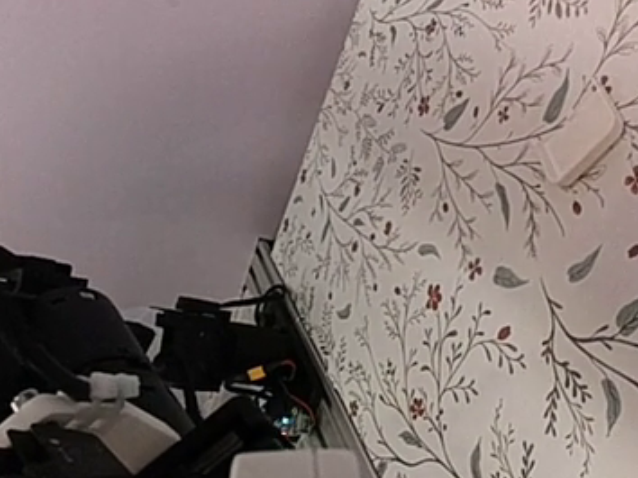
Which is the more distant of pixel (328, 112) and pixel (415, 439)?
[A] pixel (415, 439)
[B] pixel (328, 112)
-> B
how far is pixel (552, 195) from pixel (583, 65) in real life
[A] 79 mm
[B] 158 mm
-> A
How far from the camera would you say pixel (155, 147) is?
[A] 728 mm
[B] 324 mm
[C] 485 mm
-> A
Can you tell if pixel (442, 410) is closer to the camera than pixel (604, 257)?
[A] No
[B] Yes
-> A
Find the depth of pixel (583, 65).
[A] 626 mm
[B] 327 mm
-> B
